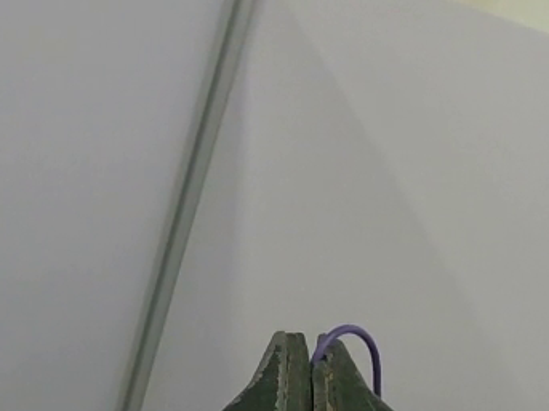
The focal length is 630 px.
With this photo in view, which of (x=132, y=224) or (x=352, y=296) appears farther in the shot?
(x=352, y=296)

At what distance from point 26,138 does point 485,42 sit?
0.505 meters

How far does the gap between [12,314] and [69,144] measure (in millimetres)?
163

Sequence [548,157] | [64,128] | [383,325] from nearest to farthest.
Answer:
[64,128], [548,157], [383,325]

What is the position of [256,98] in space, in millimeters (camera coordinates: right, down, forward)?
(-20, -130, 793)

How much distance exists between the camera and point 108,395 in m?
0.808

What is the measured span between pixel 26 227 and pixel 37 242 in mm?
24

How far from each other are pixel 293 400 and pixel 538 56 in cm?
72.4

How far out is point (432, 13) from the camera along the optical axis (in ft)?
2.421

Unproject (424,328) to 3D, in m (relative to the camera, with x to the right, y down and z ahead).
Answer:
(0.193, 0.158, 0.786)

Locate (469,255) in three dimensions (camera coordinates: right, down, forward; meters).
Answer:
(0.243, 0.061, 0.765)

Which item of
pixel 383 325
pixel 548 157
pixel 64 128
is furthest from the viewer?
pixel 383 325

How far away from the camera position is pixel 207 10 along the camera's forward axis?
2.598ft

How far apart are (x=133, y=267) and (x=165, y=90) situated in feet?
0.711

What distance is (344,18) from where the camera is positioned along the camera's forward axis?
2.494ft

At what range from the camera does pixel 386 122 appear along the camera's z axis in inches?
30.16

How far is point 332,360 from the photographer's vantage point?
0.395 ft

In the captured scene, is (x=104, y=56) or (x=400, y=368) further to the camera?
(x=400, y=368)

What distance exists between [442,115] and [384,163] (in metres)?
0.089

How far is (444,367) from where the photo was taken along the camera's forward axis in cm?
78.7

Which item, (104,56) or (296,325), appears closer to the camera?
(104,56)

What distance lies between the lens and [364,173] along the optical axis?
779 millimetres

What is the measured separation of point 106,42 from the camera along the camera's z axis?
2.018ft
